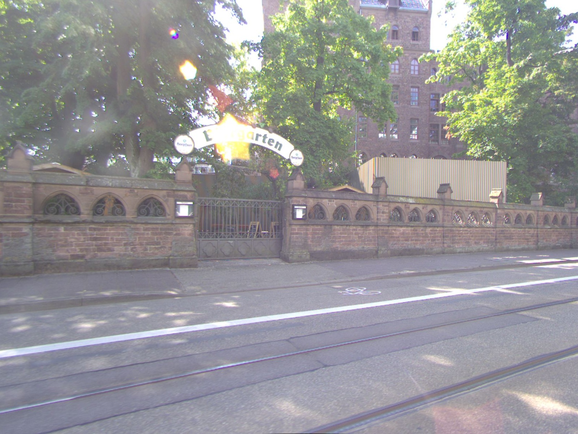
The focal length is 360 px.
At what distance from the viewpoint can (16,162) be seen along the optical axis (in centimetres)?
825

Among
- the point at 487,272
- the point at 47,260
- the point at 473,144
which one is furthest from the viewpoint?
the point at 473,144

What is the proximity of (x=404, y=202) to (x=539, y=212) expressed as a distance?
31.9 ft

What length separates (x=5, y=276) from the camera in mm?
7927

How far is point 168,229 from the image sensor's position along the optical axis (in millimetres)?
9704

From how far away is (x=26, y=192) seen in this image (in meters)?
8.31

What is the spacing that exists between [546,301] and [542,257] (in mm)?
9177

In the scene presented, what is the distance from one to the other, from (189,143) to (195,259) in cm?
310

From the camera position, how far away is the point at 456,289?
296 inches

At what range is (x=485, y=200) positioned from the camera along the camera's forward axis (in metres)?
15.9

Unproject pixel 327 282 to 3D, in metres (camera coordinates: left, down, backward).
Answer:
(-0.94, 1.52, -8.59)

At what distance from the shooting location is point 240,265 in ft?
33.5

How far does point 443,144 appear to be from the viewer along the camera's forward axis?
40525 millimetres

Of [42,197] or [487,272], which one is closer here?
[42,197]

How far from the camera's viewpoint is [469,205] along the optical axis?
15341 mm

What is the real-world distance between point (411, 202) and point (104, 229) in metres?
10.5

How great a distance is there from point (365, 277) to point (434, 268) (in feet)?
8.84

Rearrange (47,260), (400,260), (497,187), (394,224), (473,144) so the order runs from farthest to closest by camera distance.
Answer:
1. (473,144)
2. (497,187)
3. (394,224)
4. (400,260)
5. (47,260)

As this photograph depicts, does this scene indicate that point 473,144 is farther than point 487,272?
Yes

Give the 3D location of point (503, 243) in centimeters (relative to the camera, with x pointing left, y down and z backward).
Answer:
(-1026, 121, -1642)

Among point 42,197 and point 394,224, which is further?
point 394,224

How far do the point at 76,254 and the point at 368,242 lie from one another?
351 inches

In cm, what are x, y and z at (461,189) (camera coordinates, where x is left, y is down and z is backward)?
(-938, -143, -1878)
